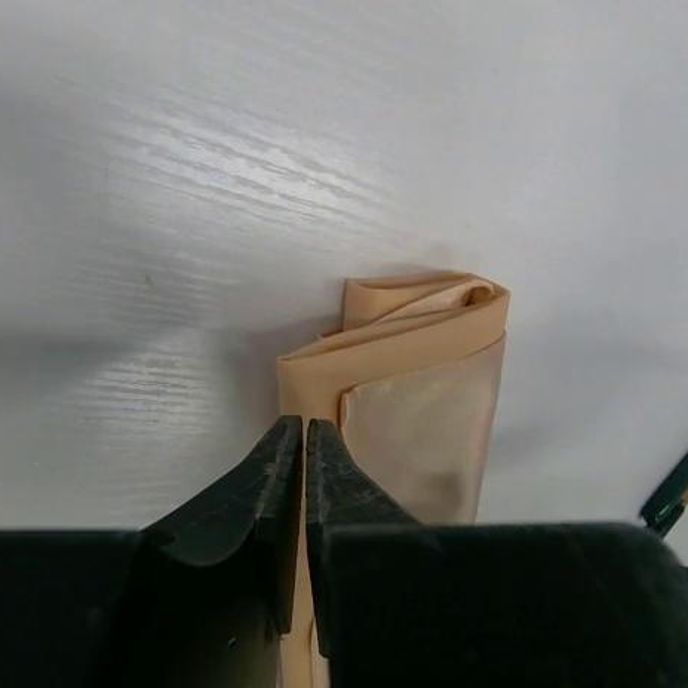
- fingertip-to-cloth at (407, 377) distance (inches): 2
